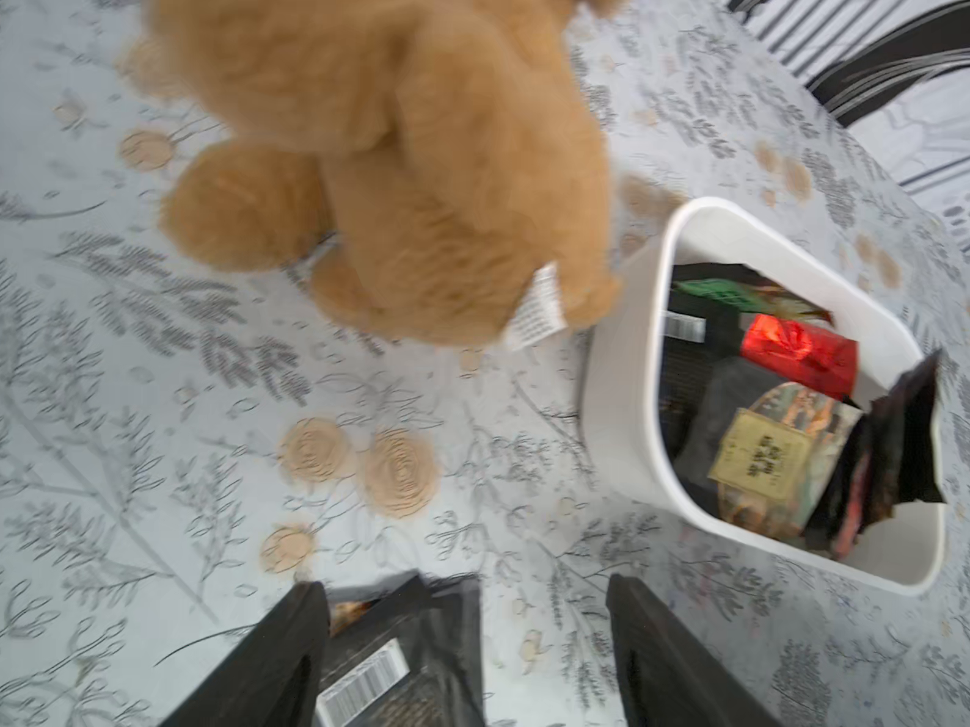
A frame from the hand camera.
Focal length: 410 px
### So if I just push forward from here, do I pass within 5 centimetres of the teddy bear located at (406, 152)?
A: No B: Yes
A

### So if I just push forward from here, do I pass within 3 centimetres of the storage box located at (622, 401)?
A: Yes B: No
B

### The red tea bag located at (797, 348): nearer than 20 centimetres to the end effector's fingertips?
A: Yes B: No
B

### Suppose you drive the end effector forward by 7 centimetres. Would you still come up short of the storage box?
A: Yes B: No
A

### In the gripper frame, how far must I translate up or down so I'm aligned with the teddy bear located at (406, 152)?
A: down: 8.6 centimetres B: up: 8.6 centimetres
B

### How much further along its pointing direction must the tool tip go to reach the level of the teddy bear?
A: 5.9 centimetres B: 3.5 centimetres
A

